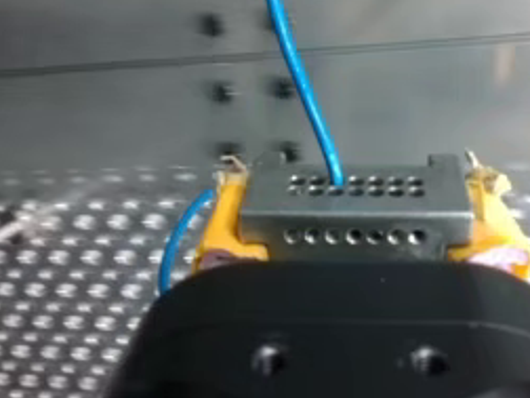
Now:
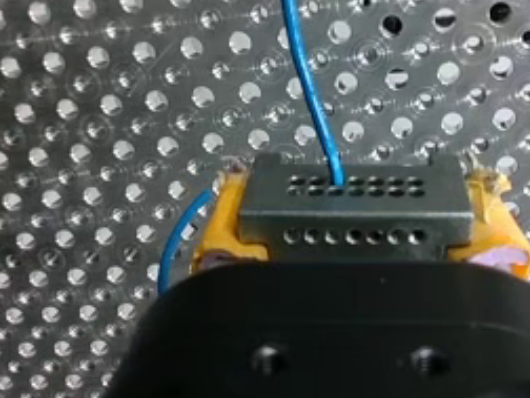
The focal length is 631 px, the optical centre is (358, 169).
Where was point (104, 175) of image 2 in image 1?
hidden
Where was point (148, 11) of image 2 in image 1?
hidden
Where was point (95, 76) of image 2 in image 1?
hidden
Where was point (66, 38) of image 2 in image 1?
hidden
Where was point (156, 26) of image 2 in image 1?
hidden
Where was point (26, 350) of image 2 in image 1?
out of view
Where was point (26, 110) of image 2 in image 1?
hidden
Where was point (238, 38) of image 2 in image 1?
hidden
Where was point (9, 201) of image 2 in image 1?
hidden
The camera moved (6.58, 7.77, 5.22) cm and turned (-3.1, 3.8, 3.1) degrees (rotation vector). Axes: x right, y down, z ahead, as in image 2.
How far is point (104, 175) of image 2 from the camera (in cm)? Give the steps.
Match in image 1: hidden, so can't triangulate
Depth by eye ≈ 30.0 cm
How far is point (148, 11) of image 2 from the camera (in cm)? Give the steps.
Match in image 1: hidden, so can't triangulate
Depth by eye ≈ 26.8 cm
